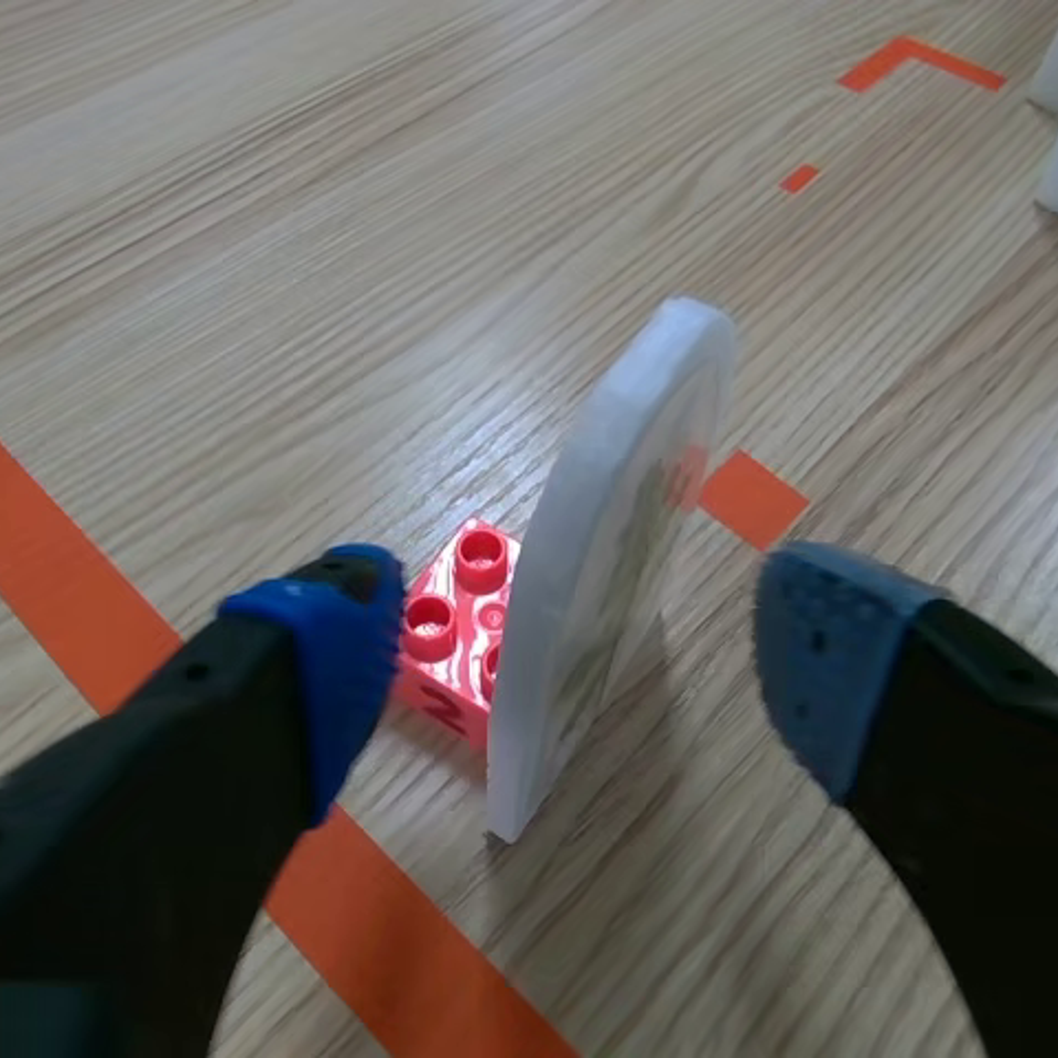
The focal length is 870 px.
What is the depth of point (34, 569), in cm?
17.6
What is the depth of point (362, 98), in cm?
27.2
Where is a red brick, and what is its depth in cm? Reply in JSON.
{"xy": [463, 629], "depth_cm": 14.8}
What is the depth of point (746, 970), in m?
0.138
